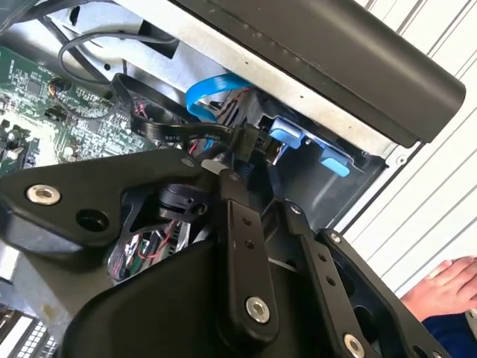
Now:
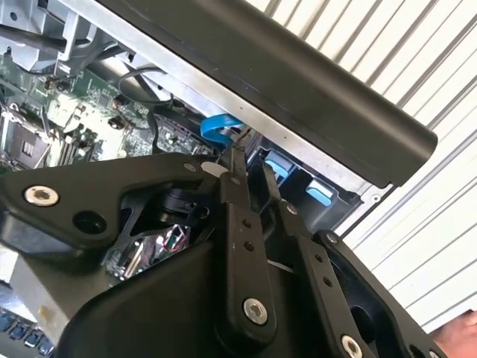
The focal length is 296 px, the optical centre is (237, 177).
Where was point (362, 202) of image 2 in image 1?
[387, 166]
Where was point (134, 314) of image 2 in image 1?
on the gripper
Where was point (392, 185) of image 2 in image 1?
[420, 142]
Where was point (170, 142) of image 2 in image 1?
[127, 131]
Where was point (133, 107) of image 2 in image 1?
[75, 93]
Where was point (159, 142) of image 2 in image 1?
[114, 134]
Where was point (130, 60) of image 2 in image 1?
[73, 22]
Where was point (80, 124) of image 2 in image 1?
[5, 121]
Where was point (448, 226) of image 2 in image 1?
[419, 189]
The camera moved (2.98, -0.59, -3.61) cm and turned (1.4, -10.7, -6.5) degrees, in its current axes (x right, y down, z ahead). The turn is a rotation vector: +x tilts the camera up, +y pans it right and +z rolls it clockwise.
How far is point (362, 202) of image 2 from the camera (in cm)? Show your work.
Match in image 1: (387, 166)
Lens distortion: small
Without the rotation = (387, 166) rotated by (-1.4, 10.7, 6.5) degrees = (465, 195)
Shift in x = 465 − 362 = 103 px
Pixels from centre = 465 − 237 = 228 px
Depth = (focal length × move right − pixels from centre × move ahead) / shift = (296 × 2.98 − 228 × (-3.61)) / 103 = (882.08 − (-823.08)) / 103 = 1705.16 / 103 = 16.6 cm
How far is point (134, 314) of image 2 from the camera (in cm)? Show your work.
Match in image 1: it moves with the camera, so can't triangulate
Estimated depth ≈ 5.9 cm
